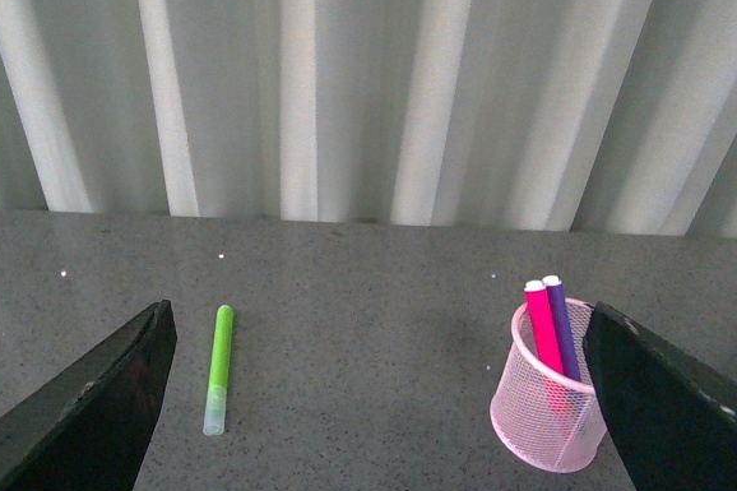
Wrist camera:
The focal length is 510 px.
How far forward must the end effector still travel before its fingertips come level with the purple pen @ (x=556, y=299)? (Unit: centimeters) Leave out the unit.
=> 21.4
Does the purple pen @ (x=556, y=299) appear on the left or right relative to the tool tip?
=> right
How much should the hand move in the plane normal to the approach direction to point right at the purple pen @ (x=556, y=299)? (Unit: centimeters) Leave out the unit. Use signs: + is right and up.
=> [15.8, -16.9]
